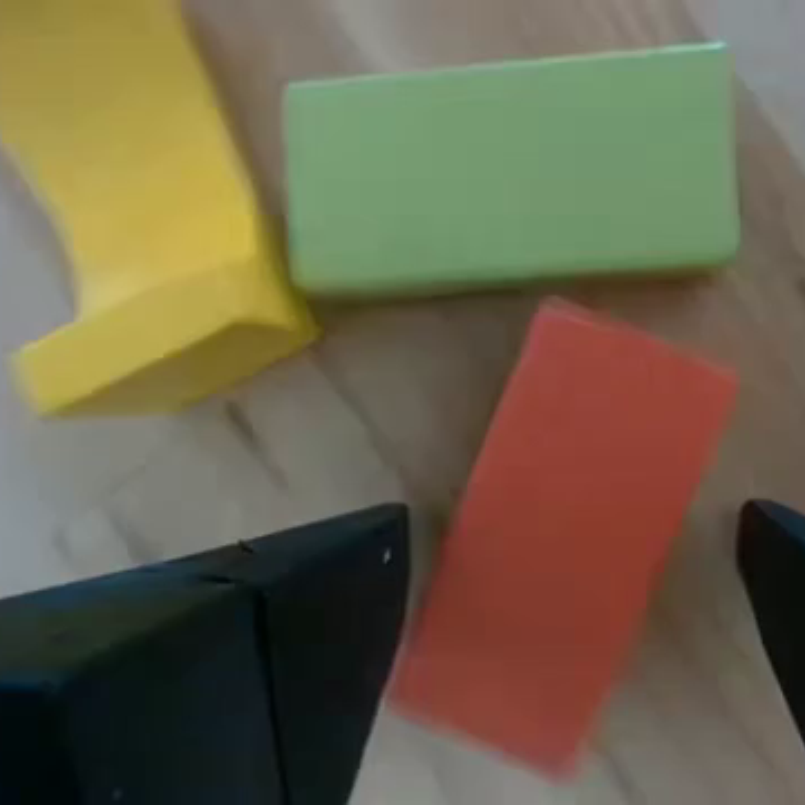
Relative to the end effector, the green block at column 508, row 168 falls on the left.
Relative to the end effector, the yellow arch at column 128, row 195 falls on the left.
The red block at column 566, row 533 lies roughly 15 mm from the fingertips.
